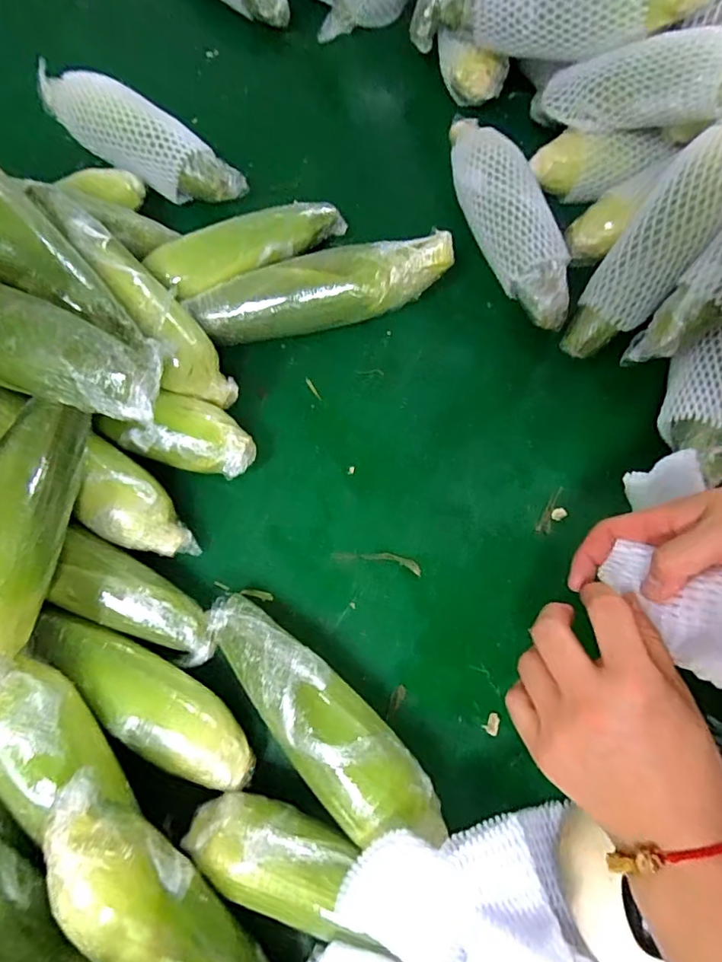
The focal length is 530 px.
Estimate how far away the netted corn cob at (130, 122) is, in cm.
57.6
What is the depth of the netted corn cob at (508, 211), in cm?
54.6
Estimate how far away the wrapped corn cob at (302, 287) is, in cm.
51.2
